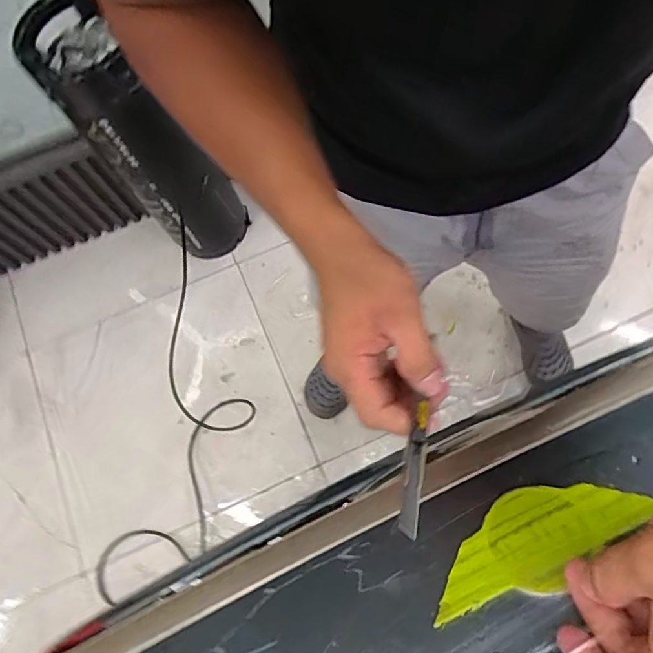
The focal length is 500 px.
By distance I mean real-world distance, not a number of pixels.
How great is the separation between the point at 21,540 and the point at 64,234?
817mm

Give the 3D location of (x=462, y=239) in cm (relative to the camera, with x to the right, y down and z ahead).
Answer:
(16.1, -10.2, 58.3)

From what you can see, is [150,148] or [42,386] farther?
[42,386]

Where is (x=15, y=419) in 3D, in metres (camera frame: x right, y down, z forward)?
(-0.791, 0.242, 1.359)

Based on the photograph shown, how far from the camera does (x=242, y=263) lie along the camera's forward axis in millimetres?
1418

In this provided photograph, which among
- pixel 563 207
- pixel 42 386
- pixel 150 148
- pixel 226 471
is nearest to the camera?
pixel 563 207

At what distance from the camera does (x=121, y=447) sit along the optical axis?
131.7 cm

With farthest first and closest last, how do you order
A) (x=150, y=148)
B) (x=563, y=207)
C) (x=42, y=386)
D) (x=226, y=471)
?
(x=42, y=386)
(x=226, y=471)
(x=150, y=148)
(x=563, y=207)

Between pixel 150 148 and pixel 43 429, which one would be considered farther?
pixel 43 429

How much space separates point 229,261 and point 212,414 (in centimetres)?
41.8

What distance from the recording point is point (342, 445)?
1224 mm

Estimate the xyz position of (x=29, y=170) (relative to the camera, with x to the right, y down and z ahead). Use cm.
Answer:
(-70.6, -36.9, 130.6)

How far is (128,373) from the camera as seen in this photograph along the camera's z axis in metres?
1.397

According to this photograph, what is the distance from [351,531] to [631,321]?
1229 mm

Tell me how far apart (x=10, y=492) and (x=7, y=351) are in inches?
14.68

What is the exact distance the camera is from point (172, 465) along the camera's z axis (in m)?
1.251

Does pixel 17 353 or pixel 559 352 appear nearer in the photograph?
pixel 559 352

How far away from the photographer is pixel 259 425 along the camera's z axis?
126.8cm

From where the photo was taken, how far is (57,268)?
149.9 centimetres

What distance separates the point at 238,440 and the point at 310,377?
240 millimetres

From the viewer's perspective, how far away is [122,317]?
1.450 metres

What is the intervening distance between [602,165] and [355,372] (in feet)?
1.344

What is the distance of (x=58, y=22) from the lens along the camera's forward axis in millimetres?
915
